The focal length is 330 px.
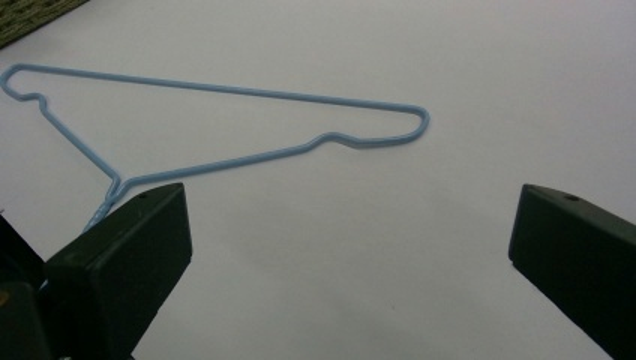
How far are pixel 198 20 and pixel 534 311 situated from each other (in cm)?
37.3

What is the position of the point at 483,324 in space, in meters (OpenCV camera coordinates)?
(0.083, 0.072, 0.161)

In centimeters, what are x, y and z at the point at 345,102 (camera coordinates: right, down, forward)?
(2.2, -5.9, 25.2)

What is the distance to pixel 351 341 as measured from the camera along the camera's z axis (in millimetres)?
163

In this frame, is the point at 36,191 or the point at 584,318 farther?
the point at 36,191

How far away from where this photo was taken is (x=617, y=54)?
0.253 meters

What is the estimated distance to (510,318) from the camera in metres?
0.161

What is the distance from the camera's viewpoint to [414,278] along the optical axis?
0.176 metres

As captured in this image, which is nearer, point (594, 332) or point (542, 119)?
point (594, 332)

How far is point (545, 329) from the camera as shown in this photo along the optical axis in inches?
6.19

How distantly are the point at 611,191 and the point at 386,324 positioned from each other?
15.7cm

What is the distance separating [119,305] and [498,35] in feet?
1.072

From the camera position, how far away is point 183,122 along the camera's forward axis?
0.850 ft

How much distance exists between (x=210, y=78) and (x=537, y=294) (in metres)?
0.280

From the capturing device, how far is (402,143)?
22.6cm

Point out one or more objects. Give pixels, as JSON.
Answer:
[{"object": "hanger", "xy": [225, 89]}]

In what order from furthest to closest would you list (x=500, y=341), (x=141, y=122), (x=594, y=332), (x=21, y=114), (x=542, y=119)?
(x=21, y=114), (x=141, y=122), (x=542, y=119), (x=500, y=341), (x=594, y=332)

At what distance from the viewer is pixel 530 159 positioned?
20.9cm
